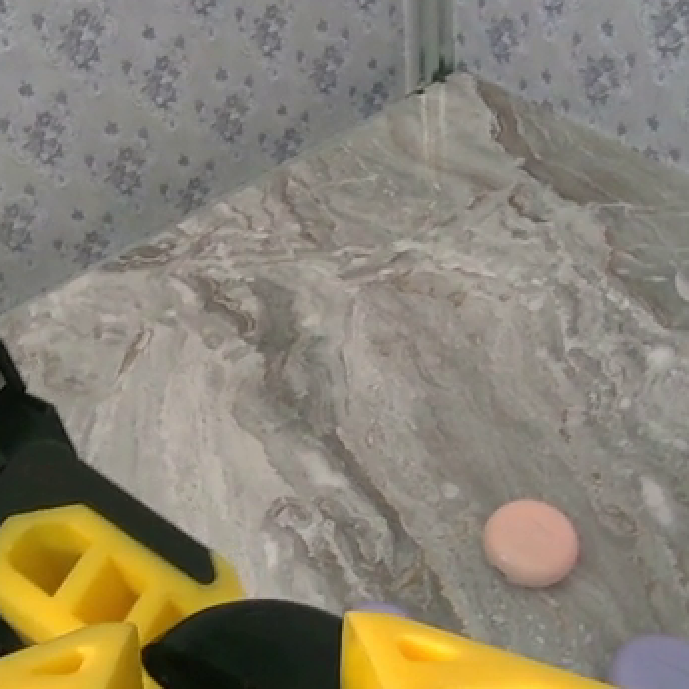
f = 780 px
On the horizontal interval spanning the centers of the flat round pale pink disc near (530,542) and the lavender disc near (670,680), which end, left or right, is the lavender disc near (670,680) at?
right
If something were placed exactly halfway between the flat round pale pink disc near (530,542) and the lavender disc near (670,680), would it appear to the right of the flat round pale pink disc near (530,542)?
yes
